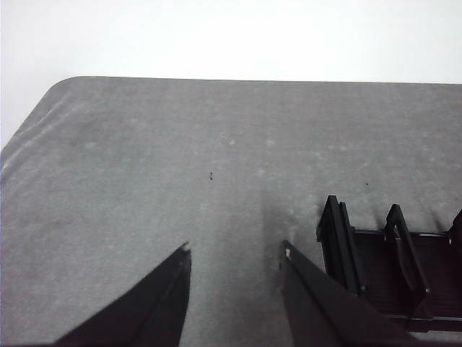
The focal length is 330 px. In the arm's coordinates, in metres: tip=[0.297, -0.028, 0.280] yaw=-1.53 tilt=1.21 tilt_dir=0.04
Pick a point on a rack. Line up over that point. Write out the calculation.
Rack: at (390, 267)
Spot straight below the gripper: below the image
Gap right in the image ≈ 0.184 m
Gap up in the image ≈ 0.151 m
Image right, in the arm's axes = (cos(yaw), sin(yaw)) = (cos(-1.53), sin(-1.53)) = (0.041, -0.999)
Image up, in the arm's axes = (-sin(yaw), cos(yaw)) = (0.999, 0.041)
Move = gap right × image right + gap up × image up = 0.184 × (0.041, -0.999) + 0.151 × (0.999, 0.041) = (0.158, -0.178) m
Target = tip + move = (0.297, -0.028) + (0.158, -0.178) = (0.455, -0.206) m
Length of the move = √(0.158² + (-0.178)²) = 0.238 m
Lined up already (within 0.02 m)? 0.238 ≥ 0.02, so no
